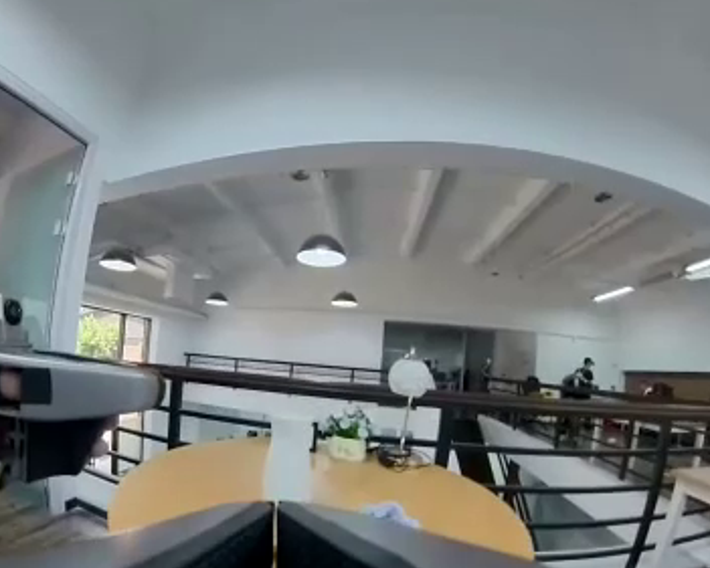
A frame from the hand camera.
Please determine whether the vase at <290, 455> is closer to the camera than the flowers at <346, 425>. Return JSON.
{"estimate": true}

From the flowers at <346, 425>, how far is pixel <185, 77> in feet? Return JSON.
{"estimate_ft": 7.5}

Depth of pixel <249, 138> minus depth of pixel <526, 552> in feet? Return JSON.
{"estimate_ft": 3.6}

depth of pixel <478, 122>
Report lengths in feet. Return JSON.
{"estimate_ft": 4.9}

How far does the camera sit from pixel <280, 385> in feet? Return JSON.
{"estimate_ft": 4.2}

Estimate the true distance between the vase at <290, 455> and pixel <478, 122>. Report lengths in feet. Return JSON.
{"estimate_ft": 5.5}

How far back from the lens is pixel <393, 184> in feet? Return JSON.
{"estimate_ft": 14.2}

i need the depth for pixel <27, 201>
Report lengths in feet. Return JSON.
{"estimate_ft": 3.7}

